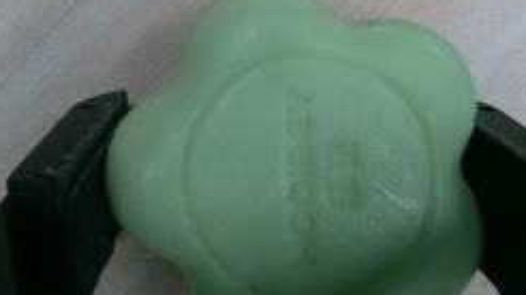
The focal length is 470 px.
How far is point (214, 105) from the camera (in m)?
0.07
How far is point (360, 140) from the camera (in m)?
0.07
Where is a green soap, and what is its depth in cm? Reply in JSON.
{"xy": [285, 180], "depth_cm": 6.7}
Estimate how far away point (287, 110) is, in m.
0.07
